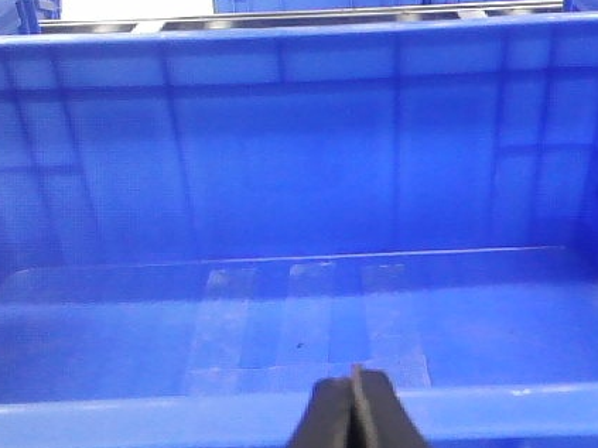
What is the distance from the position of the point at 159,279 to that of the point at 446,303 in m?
0.188

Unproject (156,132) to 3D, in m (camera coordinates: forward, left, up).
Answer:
(0.430, 0.086, 0.056)

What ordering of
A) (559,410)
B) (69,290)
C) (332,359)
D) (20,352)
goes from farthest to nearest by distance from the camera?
(69,290) → (20,352) → (332,359) → (559,410)

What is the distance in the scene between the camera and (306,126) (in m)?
0.423

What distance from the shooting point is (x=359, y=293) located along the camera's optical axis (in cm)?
43.2

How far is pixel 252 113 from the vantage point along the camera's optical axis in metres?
0.421

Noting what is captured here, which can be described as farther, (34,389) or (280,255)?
(280,255)

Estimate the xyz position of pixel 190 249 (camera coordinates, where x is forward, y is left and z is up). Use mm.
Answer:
(469, 72, -17)

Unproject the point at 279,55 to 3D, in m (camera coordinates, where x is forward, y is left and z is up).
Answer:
(0.403, 0.011, 0.097)

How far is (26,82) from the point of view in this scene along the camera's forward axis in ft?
1.380

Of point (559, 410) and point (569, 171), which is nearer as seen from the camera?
point (559, 410)

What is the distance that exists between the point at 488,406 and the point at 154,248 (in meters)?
0.355

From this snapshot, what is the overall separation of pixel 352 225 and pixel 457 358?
0.393 ft

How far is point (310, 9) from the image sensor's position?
1.202m

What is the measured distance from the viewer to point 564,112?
1.349 feet

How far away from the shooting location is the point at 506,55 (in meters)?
0.397

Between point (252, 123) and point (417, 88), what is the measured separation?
0.102m

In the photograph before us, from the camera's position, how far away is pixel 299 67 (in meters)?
0.406

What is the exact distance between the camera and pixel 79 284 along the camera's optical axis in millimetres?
464

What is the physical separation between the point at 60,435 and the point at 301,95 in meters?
0.298

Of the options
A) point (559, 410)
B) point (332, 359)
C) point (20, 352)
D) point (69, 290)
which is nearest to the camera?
point (559, 410)

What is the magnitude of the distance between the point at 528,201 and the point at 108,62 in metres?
0.270

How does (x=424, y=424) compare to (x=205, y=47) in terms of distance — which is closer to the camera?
(x=424, y=424)
